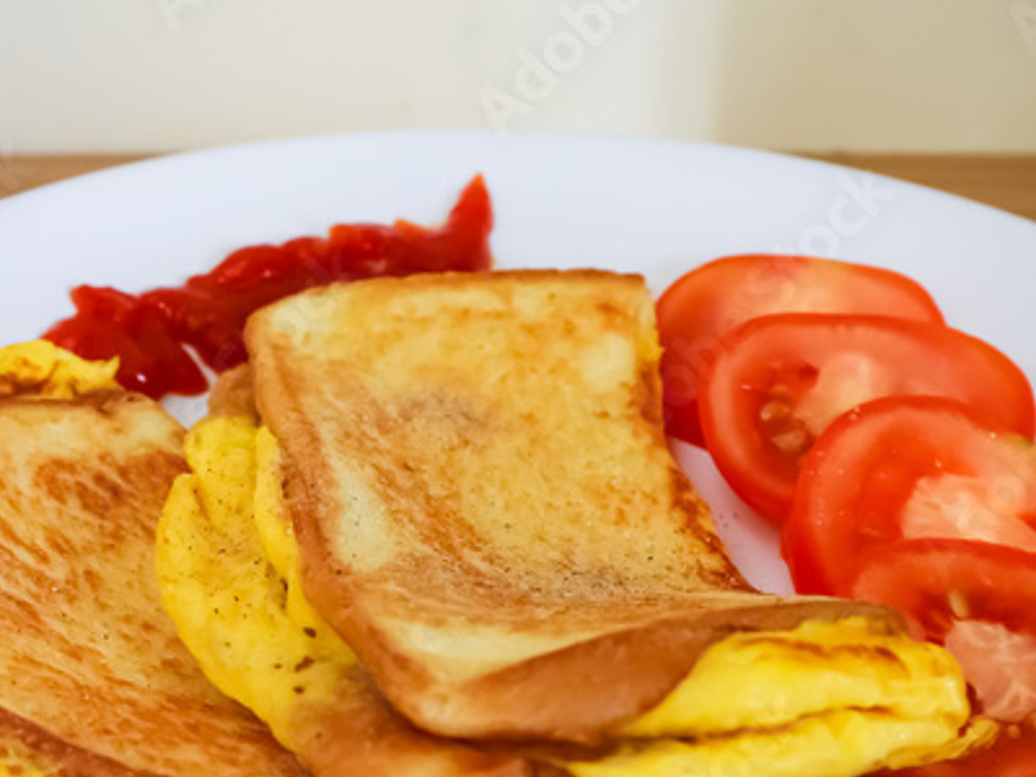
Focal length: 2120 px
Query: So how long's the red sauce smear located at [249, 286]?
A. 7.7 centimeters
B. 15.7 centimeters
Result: A
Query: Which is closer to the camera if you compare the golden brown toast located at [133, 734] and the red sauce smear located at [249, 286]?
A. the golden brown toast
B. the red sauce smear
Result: A
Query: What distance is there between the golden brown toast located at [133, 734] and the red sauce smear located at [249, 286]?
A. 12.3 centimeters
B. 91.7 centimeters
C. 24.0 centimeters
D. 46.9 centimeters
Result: A
